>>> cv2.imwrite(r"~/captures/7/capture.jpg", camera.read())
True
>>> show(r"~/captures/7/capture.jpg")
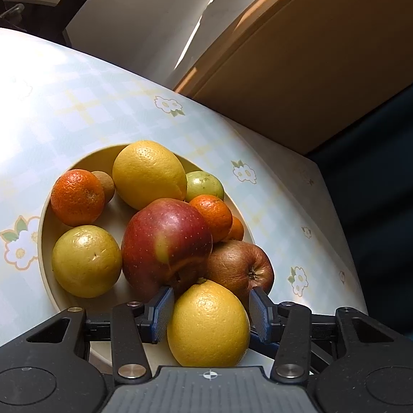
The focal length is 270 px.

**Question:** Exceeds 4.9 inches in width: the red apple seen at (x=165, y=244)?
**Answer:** nope

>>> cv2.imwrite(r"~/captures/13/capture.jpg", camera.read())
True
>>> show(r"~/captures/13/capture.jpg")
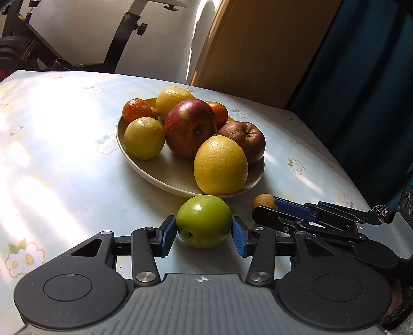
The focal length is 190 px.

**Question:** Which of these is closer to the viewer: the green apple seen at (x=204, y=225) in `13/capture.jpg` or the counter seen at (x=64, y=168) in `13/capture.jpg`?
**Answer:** The nearer one is the green apple.

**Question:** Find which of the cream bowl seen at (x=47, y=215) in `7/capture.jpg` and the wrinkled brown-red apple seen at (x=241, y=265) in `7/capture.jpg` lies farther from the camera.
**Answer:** That would be the wrinkled brown-red apple.

